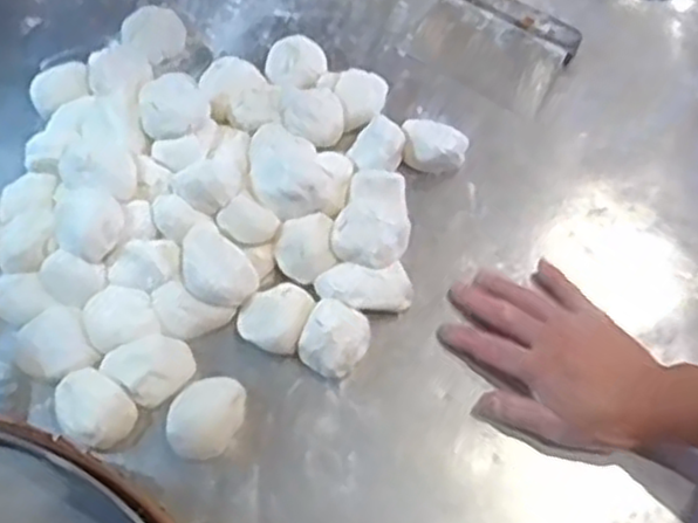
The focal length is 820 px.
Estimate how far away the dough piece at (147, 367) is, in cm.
61.6
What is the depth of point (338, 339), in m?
0.608
